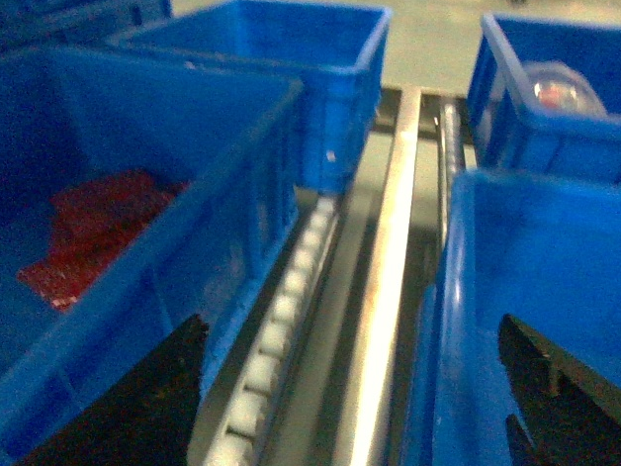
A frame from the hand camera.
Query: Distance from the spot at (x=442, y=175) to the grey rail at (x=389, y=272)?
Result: 29.0 centimeters
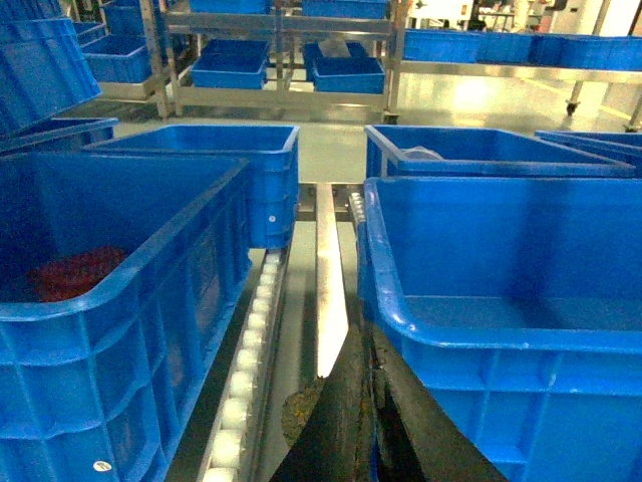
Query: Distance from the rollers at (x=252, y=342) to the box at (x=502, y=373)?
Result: 32.2 centimeters
